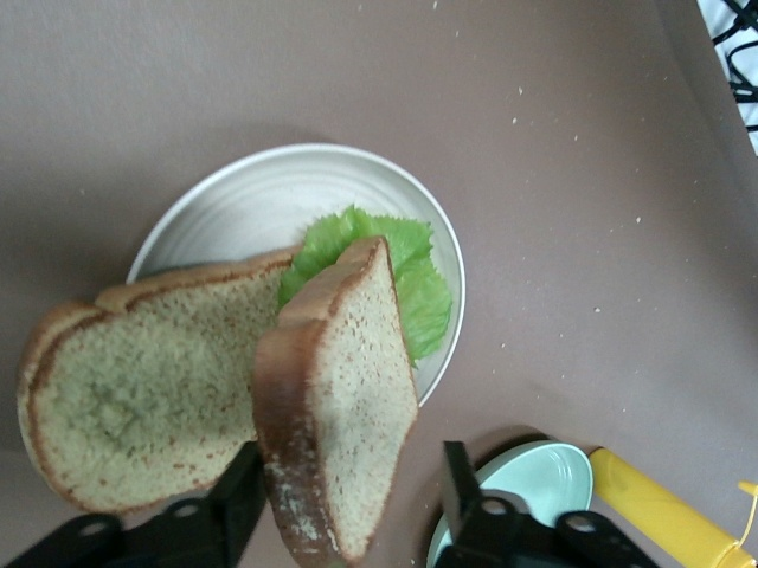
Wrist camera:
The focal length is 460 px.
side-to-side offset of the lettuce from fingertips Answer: Close to 3.5 centimeters to the right.
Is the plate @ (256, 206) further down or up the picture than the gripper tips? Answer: In the picture, the plate @ (256, 206) appears further up.
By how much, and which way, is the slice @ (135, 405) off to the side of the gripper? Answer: About 9.5 centimeters to the left.
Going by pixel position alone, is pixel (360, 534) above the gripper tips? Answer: No.
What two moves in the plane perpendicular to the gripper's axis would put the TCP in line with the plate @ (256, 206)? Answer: It's 5.3 centimeters to the left and 9.8 centimeters up.
